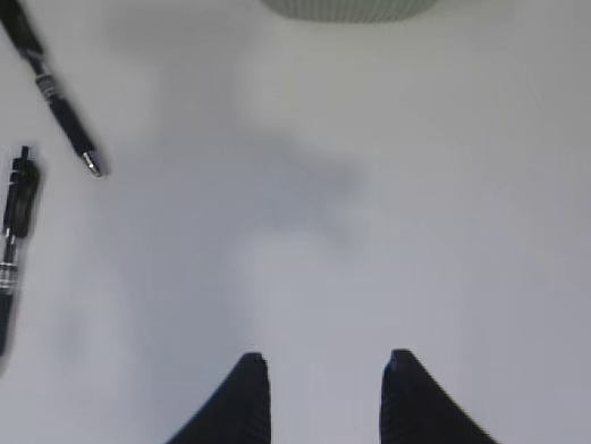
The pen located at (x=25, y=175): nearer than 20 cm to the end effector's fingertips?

nope

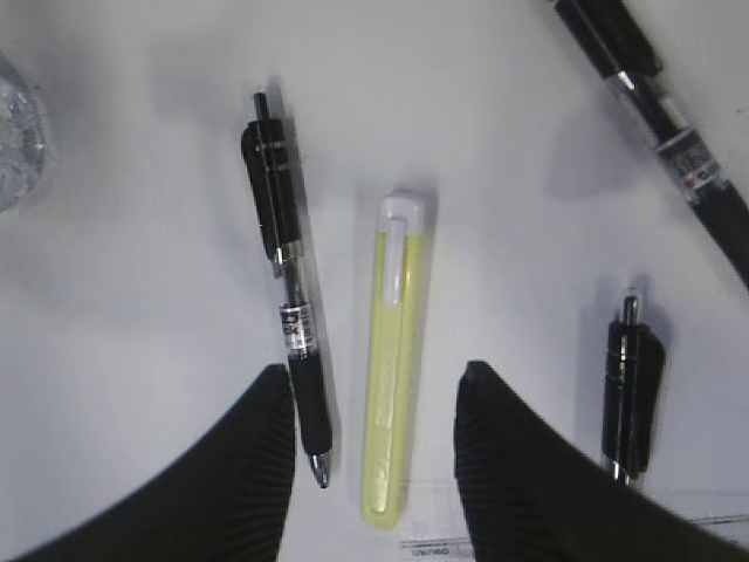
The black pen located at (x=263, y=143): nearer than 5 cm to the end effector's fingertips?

nope

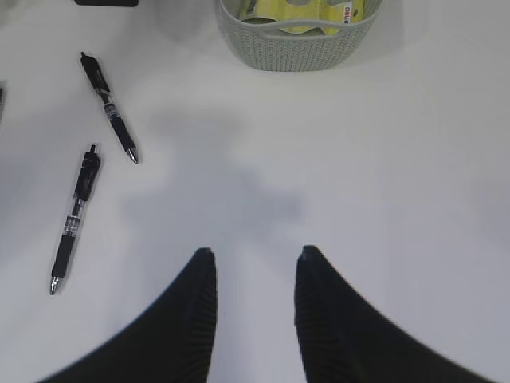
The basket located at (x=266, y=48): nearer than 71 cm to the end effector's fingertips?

yep

